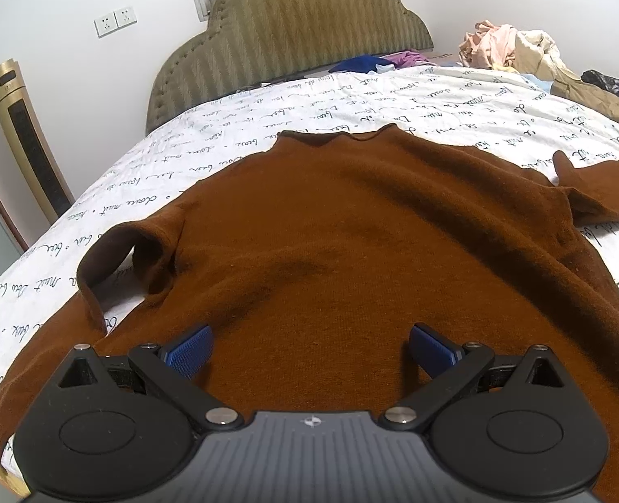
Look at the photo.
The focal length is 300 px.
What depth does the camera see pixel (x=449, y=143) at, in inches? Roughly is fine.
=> 14in
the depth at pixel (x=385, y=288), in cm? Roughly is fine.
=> 19cm
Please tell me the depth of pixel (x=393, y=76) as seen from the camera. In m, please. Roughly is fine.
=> 0.67m
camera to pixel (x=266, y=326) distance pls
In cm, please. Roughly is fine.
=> 18cm
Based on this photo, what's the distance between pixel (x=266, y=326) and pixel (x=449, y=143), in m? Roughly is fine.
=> 0.33m
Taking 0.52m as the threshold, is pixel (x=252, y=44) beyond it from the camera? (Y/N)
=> Y
